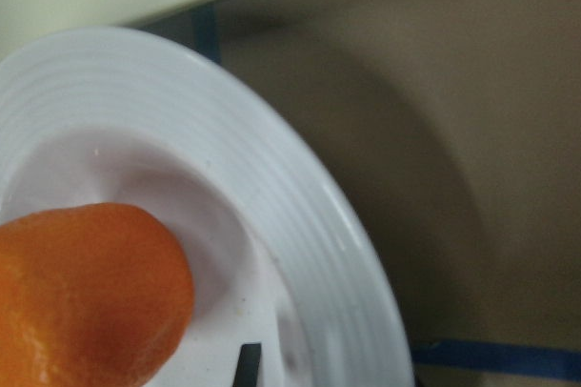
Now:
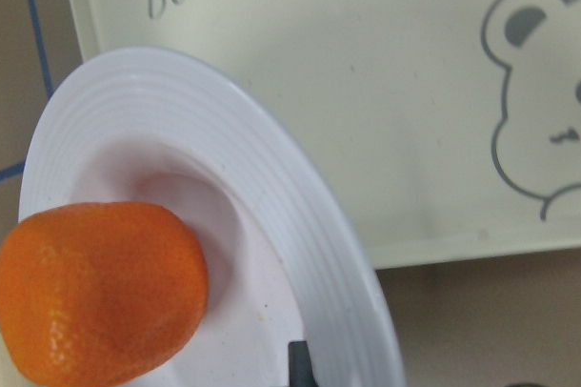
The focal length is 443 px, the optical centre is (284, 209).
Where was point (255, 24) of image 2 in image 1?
out of view
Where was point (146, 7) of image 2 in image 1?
out of view
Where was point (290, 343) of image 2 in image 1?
moved
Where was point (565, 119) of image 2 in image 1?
out of view
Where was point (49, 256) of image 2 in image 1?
moved
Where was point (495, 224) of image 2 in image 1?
out of view
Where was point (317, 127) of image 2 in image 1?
out of view
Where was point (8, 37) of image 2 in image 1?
out of view
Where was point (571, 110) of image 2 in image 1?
out of view
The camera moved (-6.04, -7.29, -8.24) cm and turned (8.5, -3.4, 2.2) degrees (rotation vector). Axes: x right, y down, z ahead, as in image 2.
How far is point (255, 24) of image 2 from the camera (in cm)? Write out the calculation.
Same point in image 1: out of view, so can't triangulate
Depth ≈ 25.3 cm
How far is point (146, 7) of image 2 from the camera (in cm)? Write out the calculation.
Same point in image 1: out of view, so can't triangulate
Depth ≈ 29.2 cm
